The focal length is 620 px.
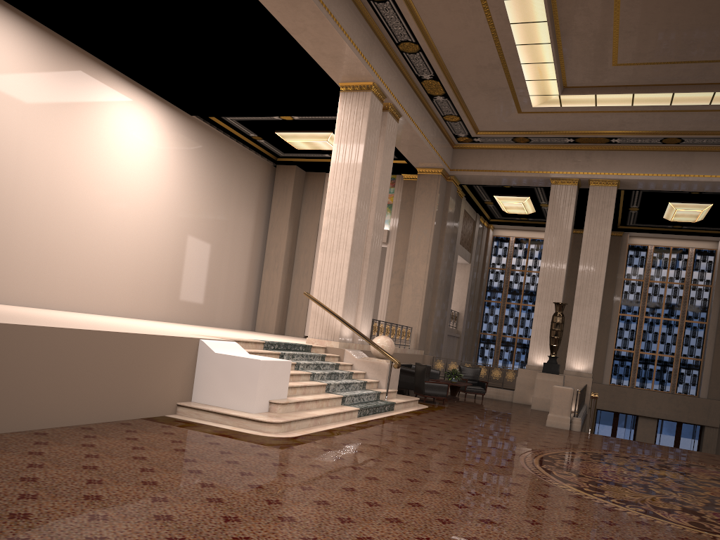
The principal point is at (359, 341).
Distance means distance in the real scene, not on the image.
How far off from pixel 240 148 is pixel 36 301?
8114mm

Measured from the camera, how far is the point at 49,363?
229 inches

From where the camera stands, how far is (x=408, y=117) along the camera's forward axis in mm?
14353

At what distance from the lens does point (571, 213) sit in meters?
17.1

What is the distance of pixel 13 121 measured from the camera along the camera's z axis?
37.7ft

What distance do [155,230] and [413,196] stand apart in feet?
25.4

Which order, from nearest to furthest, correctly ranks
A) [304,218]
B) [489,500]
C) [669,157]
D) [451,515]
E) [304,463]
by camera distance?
[451,515], [489,500], [304,463], [669,157], [304,218]

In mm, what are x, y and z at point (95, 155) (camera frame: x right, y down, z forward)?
(-5695, -3988, 13326)

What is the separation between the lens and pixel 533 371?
1706 centimetres

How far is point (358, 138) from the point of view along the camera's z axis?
41.1 ft

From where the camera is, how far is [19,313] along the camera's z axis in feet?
26.3

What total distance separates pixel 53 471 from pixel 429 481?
3157 mm

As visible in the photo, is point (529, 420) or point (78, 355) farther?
point (529, 420)

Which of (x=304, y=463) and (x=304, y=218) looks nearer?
(x=304, y=463)

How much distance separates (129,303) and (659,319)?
1843 centimetres

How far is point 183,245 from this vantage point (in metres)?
16.4

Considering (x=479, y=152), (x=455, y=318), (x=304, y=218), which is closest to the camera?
(x=479, y=152)

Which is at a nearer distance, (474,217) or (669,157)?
(669,157)

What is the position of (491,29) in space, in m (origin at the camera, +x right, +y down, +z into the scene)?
(2.47, -5.87, 11.65)

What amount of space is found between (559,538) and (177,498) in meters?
2.72

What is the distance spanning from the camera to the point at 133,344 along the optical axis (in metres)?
6.82

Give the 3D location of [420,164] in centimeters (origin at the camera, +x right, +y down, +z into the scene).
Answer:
(174, -504, 1770)

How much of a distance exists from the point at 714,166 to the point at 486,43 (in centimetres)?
757
